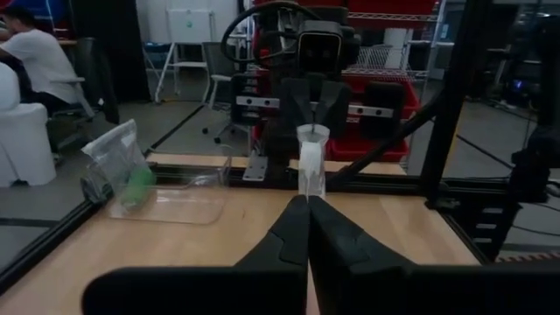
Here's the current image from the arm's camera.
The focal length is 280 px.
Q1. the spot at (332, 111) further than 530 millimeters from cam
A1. No

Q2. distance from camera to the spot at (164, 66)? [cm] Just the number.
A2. 456.3

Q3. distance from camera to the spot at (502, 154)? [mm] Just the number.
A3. 3052

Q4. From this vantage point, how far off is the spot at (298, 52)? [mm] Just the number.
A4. 308

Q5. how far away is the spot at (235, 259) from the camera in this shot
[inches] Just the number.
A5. 18.3

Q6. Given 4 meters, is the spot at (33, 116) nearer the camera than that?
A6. Yes

